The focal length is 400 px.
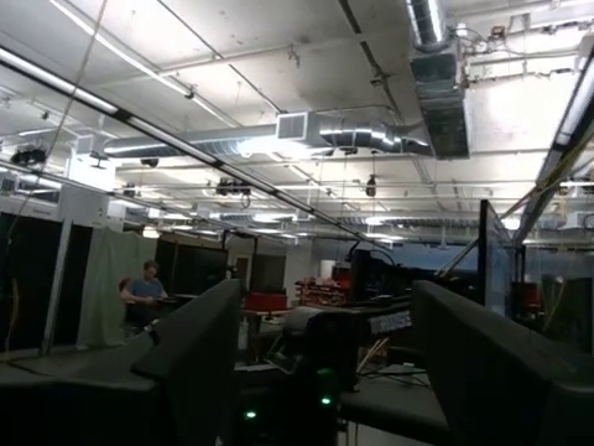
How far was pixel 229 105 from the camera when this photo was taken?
3750 millimetres

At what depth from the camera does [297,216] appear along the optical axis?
5.13 m

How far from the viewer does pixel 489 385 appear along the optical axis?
0.07m

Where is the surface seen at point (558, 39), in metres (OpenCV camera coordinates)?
(1.595, -1.121, 2.455)

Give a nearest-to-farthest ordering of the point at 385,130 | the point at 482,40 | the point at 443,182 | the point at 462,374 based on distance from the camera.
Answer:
1. the point at 462,374
2. the point at 482,40
3. the point at 385,130
4. the point at 443,182

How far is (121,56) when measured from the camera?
10.125ft

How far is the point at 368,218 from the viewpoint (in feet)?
16.81

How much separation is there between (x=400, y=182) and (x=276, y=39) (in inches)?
107.89

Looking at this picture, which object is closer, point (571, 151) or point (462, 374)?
point (462, 374)

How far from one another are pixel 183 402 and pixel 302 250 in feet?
16.28

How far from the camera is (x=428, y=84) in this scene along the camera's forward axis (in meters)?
2.65

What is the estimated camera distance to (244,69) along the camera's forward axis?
126.01 inches

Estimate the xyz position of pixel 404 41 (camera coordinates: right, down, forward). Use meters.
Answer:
(0.723, -1.228, 2.724)

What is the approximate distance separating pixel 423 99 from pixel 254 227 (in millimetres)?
2892

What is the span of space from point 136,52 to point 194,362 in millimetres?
3530

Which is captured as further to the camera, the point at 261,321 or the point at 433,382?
the point at 261,321

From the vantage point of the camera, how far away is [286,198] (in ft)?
16.12
